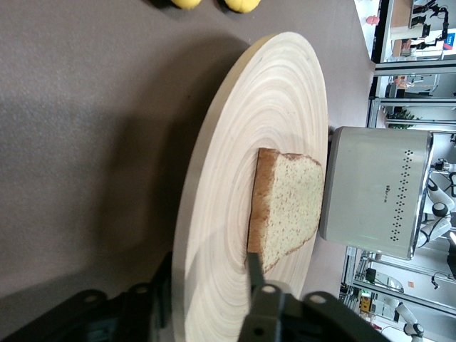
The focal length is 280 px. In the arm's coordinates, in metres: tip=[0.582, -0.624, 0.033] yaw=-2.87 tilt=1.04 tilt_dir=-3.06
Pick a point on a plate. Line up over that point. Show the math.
Plate: pixel (285, 107)
Going straight down, the gripper lands at: (201, 274)
Offset right in the picture ~ 0.142 m
Offset up in the picture ~ 0.096 m
Picture right, in the arm's axes = (cos(yaw), sin(yaw)) = (cos(-2.87), sin(-2.87)) = (-0.963, -0.268)
Picture up, in the arm's axes = (-sin(yaw), cos(yaw)) = (0.268, -0.963)
Move = offset right * picture right + offset up * picture up = 0.142 * (-0.963, -0.268) + 0.096 * (0.268, -0.963) = (-0.111, -0.131) m
Goal = tip + move = (0.582, -0.624) + (-0.111, -0.131) = (0.471, -0.755) m
Distance to move = sqrt((-0.111)**2 + (-0.131)**2) = 0.172 m
Already lined up (within 0.02 m)? 0.172 >= 0.02, so no
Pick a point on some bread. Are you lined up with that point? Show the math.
Bread: pixel (288, 206)
Going straight down, the gripper lands at: (201, 274)
Offset right in the picture ~ 0.142 m
Offset up in the picture ~ -0.003 m
Picture right, in the arm's axes = (cos(yaw), sin(yaw)) = (cos(-2.87), sin(-2.87)) = (-0.963, -0.268)
Picture up, in the arm's axes = (-sin(yaw), cos(yaw)) = (0.268, -0.963)
Move = offset right * picture right + offset up * picture up = 0.142 * (-0.963, -0.268) + (-0.003) * (0.268, -0.963) = (-0.138, -0.035) m
Goal = tip + move = (0.582, -0.624) + (-0.138, -0.035) = (0.444, -0.659) m
Distance to move = sqrt((-0.138)**2 + (-0.035)**2) = 0.142 m
Lined up (within 0.02 m)? 0.142 >= 0.02, so no
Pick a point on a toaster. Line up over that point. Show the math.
Toaster: pixel (377, 192)
Going straight down, the gripper lands at: (201, 274)
Offset right in the picture ~ 0.441 m
Offset up in the picture ~ -0.066 m (measured in the arm's xy plane; from this camera angle, the point appears above the landing spot)
Picture right, in the arm's axes = (cos(yaw), sin(yaw)) = (cos(-2.87), sin(-2.87)) = (-0.963, -0.268)
Picture up, in the arm's axes = (-sin(yaw), cos(yaw)) = (0.268, -0.963)
Move = offset right * picture right + offset up * picture up = 0.441 * (-0.963, -0.268) + (-0.066) * (0.268, -0.963) = (-0.442, -0.055) m
Goal = tip + move = (0.582, -0.624) + (-0.442, -0.055) = (0.140, -0.679) m
Distance to move = sqrt((-0.442)**2 + (-0.055)**2) = 0.445 m
Already lined up (within 0.02 m)? 0.445 >= 0.02, so no
